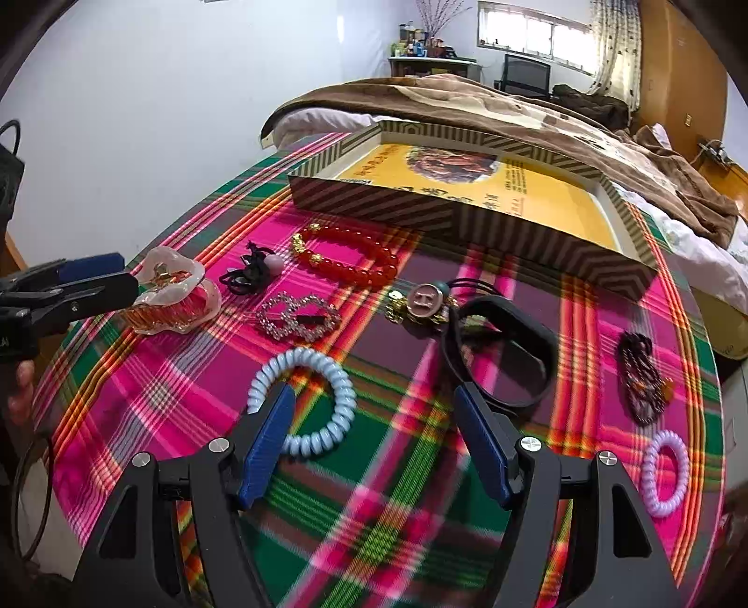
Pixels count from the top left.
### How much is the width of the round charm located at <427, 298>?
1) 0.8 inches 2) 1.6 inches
1

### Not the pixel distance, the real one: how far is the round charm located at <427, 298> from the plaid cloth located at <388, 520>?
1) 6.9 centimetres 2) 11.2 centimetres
2

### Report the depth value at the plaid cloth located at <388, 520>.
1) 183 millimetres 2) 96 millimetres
2

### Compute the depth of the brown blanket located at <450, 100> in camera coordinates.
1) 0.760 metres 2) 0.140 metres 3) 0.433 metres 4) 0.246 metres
1

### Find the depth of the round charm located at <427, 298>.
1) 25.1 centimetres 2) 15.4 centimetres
2

